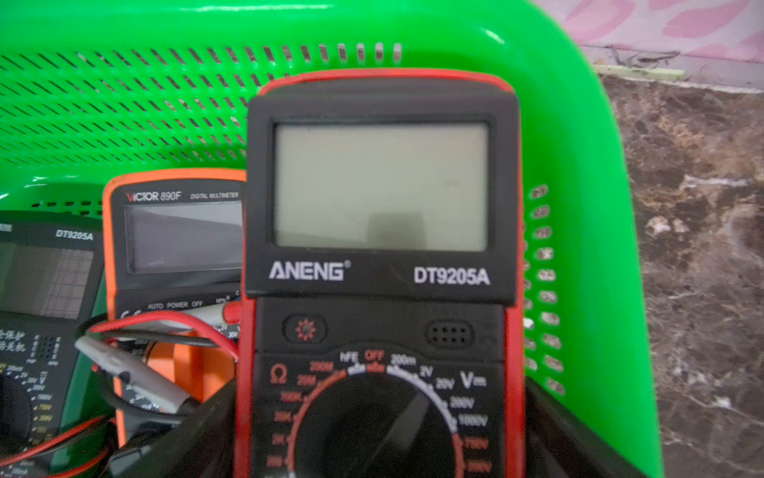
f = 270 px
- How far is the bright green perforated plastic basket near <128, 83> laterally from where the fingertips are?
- left 11.0 cm
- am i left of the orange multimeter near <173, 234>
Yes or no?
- no
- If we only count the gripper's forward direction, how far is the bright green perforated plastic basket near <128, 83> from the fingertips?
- 6.8 cm
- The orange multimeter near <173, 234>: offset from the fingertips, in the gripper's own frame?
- left 10.2 cm / up 3.1 cm / forward 5.5 cm
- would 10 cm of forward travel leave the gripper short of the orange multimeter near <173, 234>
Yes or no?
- no
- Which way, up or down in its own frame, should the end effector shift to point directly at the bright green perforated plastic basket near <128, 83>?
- up
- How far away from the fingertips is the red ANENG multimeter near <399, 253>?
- 5.3 cm
